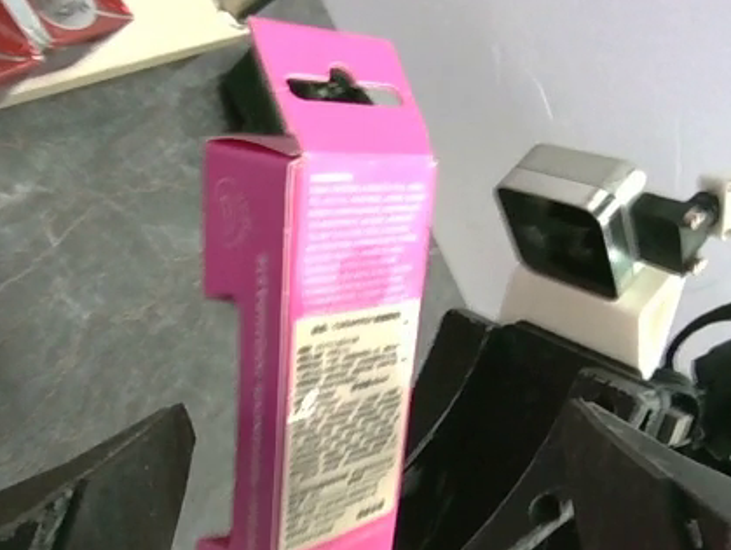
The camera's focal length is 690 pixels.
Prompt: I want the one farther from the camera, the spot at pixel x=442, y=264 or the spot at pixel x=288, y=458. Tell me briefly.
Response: The spot at pixel x=442, y=264 is further.

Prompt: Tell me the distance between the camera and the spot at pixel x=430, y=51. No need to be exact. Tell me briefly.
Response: 769 mm.

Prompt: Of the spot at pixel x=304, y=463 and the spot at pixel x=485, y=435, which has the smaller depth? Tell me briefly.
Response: I'd say the spot at pixel x=304, y=463.

